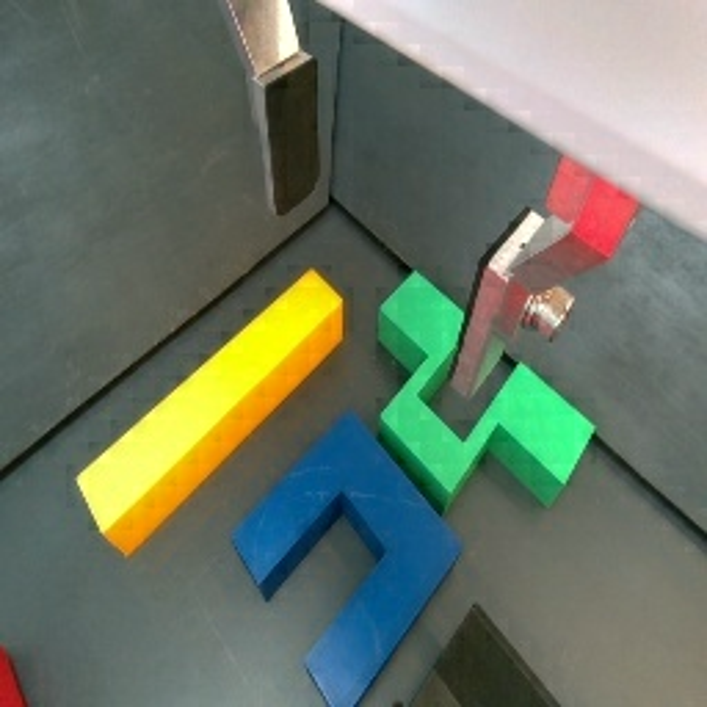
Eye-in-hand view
How far is the spot at (244,476) from where the picture was taken (millimeters)? Leave out the unit.
Answer: 308
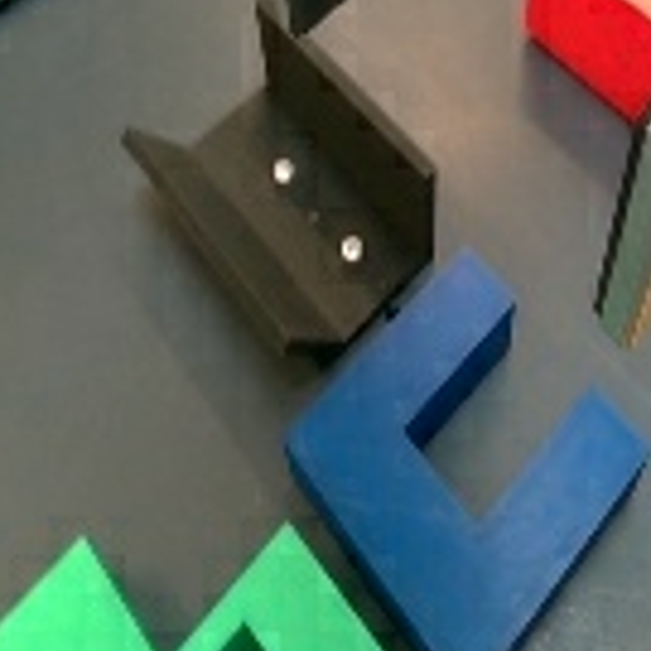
How far is the spot at (484,320) from where the picture was taken (millimeters)? Leave out the unit.
Answer: 302
